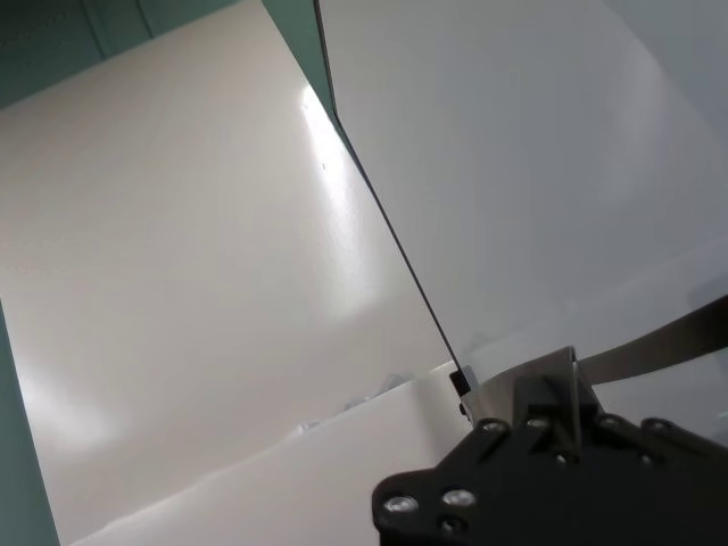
**Question:** Going by depth from the camera, is the spot at x=435, y=380 the nearer one relative to the spot at x=372, y=73? Reply YES or NO.
**Answer:** NO

**Question:** Pick the nearer of the spot at x=273, y=520 and the spot at x=24, y=520.
**Answer:** the spot at x=273, y=520

**Question:** Please compute the straight-line distance between the spot at x=273, y=520 and the spot at x=372, y=73. Round it.
**Answer:** 68cm

**Question:** So how far away from us is the spot at x=50, y=279 in this picture? Round it.
**Answer:** 149cm

**Question:** Of the spot at x=371, y=284 and the spot at x=121, y=35, which sits deeper in the scene?
**Answer:** the spot at x=121, y=35

**Question:** how far is it the spot at x=50, y=279 to the spot at x=121, y=35
Round it.
**Answer:** 67cm

